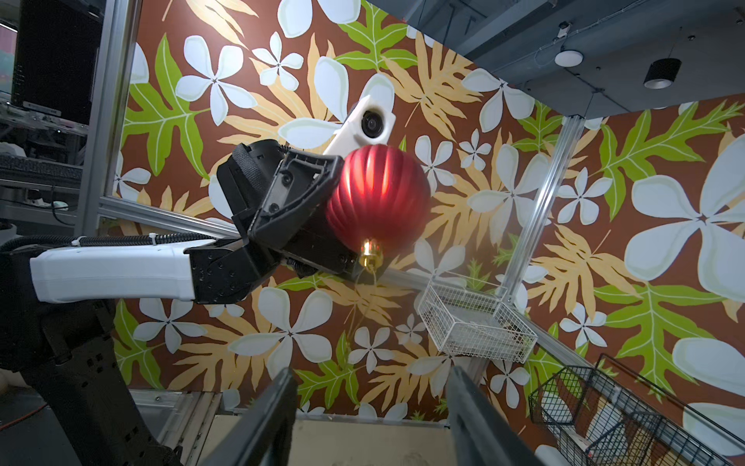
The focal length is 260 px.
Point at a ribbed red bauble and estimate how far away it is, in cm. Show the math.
Location: (378, 202)
Edges: (338, 238), (418, 164)
Size in pixels = sqrt((418 - 338)^2 + (238 - 164)^2) = 109 px
Real size ≈ 5.3 cm
Distance = focal length * real size / size in pixels = 260 * 5.3 / 109 = 12.6 cm
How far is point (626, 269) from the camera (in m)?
0.55
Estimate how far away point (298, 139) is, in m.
0.58
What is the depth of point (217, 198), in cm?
57.0
